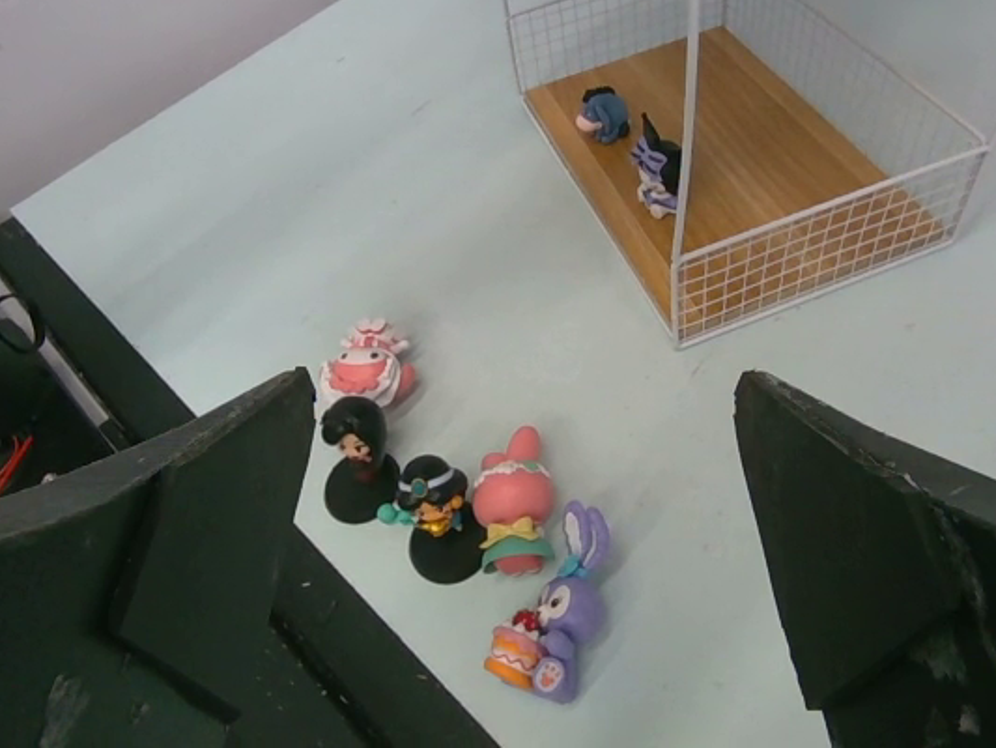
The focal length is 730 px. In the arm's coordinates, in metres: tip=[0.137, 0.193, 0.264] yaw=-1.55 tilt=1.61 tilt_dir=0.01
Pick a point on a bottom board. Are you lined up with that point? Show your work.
Bottom board: at (763, 169)
Going straight down, the gripper lands at: (629, 696)
Offset right in the picture ≈ 0.128 m
Offset up in the picture ≈ 0.333 m
Picture right, in the arm's axes = (cos(yaw), sin(yaw)) = (cos(-1.55), sin(-1.55)) = (0.021, -1.000)
Picture up, in the arm's axes = (-sin(yaw), cos(yaw)) = (1.000, 0.021)
Move = offset right × picture right + offset up × picture up = 0.128 × (0.021, -1.000) + 0.333 × (1.000, 0.021) = (0.336, -0.121) m
New position = tip + move = (0.137, 0.193) + (0.336, -0.121) = (0.473, 0.072) m
Length of the move = √(0.336² + (-0.121)²) = 0.357 m
Lined up (within 0.02 m)? 0.357 ≥ 0.02, so no
